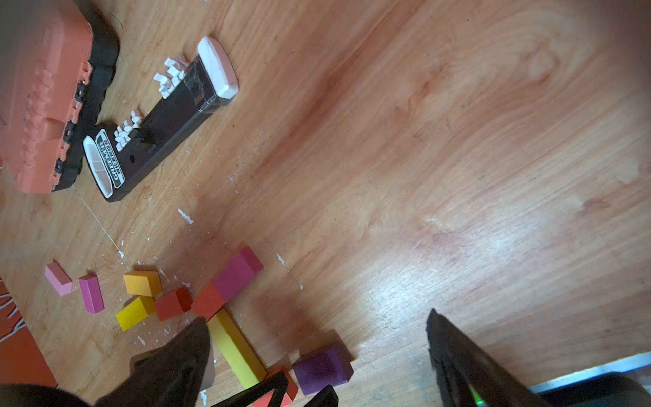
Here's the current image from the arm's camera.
**Along the approach vector, what's the offset from the TCP to the long yellow block at (229, 341)? A rough figure will do. Spell it out.**
One hundred seven millimetres.

**What forward advance puts the fingertips level with the red block at (173, 304)? A rough figure will do. Spell it out.**
One hundred forty-eight millimetres.

**Side of the red block at (173, 304) with respect to the end effector: left or right?**
Left.

**Tell me how much farther the gripper must advance to line up with the purple block at (326, 368). A rough figure will do. Spell it out.**
Sixty-five millimetres.

**Which direction and how far sideways to align the fingertips with the long yellow block at (229, 341)? A rough figure will do. Spell it out.**
One hundred seven millimetres to the left.

